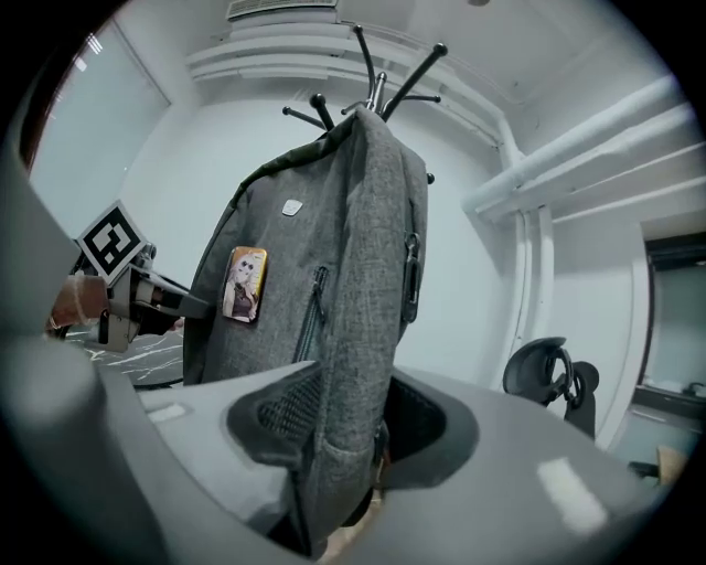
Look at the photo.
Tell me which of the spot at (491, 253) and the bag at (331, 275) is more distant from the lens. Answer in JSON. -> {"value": "spot at (491, 253)"}
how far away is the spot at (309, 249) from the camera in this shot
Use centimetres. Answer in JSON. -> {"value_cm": 15.4}
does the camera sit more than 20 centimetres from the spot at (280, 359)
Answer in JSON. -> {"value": false}
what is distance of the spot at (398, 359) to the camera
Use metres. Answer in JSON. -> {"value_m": 0.990}
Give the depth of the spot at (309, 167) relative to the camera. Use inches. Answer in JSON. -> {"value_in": 7.1}
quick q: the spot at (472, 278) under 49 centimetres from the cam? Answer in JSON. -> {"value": false}
